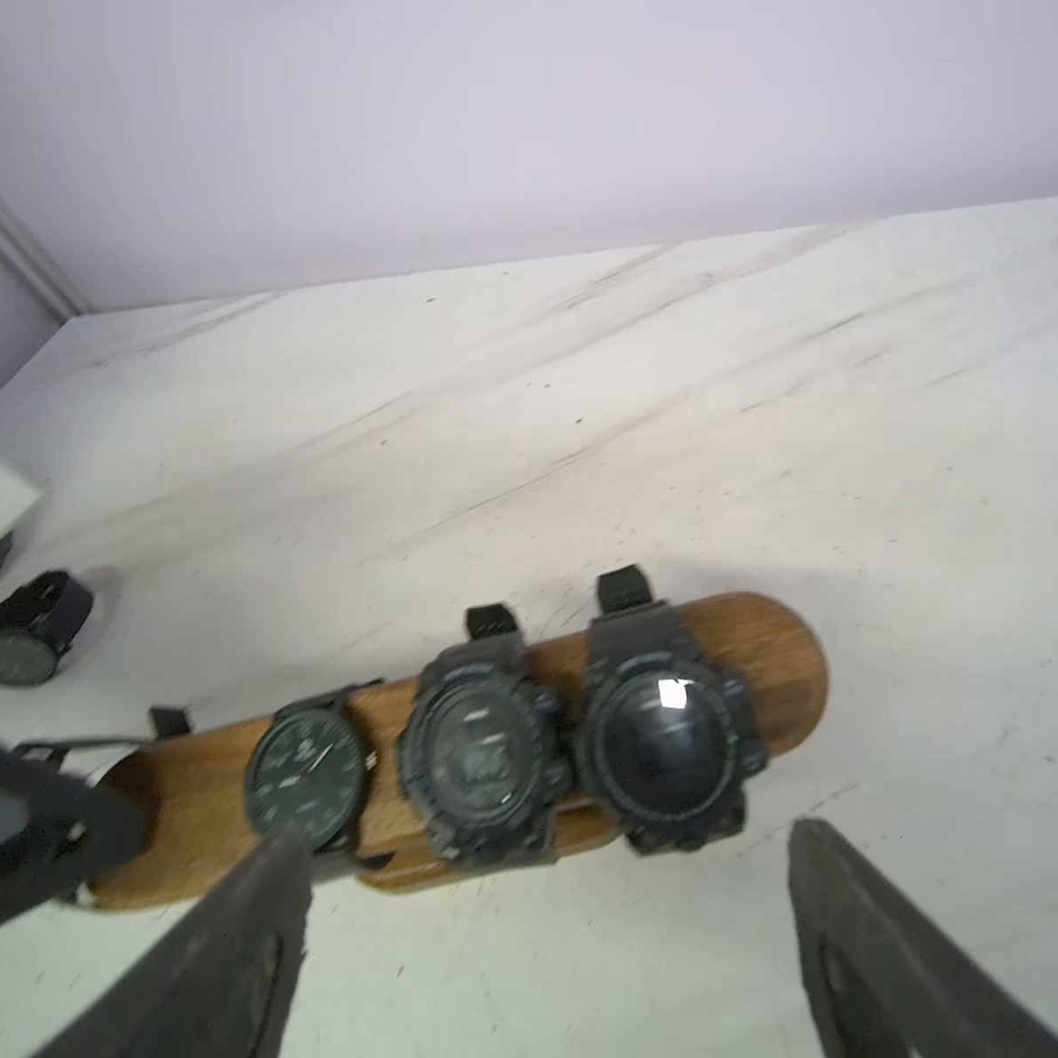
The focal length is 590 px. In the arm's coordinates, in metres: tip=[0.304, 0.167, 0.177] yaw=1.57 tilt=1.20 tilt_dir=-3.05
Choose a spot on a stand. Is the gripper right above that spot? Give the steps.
Stand: at (199, 784)
Spot straight below the gripper: (643, 980)
Error right in the image ≈ -0.138 m
Error up in the image ≈ 0.045 m
Image right, in the arm's axes = (cos(yaw), sin(yaw)) = (cos(1.57), sin(1.57)) = (0.001, 1.000)
Image up, in the arm's axes = (-sin(yaw), cos(yaw)) = (-1.000, 0.001)
Move = error right × image right + error up × image up = -0.138 × (0.001, 1.000) + 0.045 × (-1.000, 0.001) = (-0.045, -0.138) m
Target = tip + move = (0.304, 0.167) + (-0.045, -0.138) = (0.259, 0.029) m
Length of the move = √((-0.045)² + (-0.138)²) = 0.145 m
Lined up (within 0.02 m)? 0.145 ≥ 0.02, so no
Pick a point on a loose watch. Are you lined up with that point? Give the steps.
Loose watch: at (28, 633)
Spot straight below the gripper: (643, 980)
Error right in the image ≈ -0.340 m
Error up in the image ≈ 0.156 m
Image right, in the arm's axes = (cos(yaw), sin(yaw)) = (cos(1.57), sin(1.57)) = (0.001, 1.000)
Image up, in the arm's axes = (-sin(yaw), cos(yaw)) = (-1.000, 0.001)
Move = error right × image right + error up × image up = -0.340 × (0.001, 1.000) + 0.156 × (-1.000, 0.001) = (-0.156, -0.340) m
Target = tip + move = (0.304, 0.167) + (-0.156, -0.340) = (0.148, -0.173) m
Length of the move = √((-0.156)² + (-0.340)²) = 0.374 m
Lined up (within 0.02 m)? 0.374 ≥ 0.02, so no
